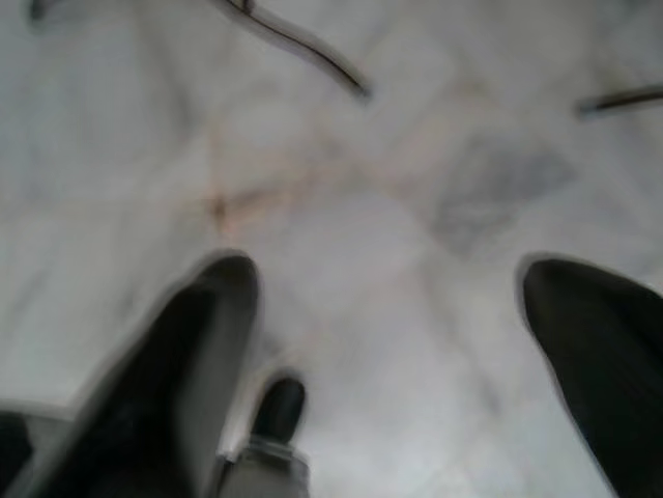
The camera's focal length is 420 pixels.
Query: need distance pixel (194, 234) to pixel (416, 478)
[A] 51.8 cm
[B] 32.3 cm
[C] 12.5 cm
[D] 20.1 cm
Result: A
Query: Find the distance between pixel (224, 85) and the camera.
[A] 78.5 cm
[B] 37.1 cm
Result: A
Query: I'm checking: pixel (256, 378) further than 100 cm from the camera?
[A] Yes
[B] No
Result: B
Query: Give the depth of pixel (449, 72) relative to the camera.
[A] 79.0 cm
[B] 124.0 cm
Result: A
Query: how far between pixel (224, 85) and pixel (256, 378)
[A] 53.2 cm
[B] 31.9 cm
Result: A
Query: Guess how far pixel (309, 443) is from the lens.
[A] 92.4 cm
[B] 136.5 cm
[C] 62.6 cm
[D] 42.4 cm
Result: C
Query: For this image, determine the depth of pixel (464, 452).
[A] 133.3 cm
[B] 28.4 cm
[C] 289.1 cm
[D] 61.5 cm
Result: D
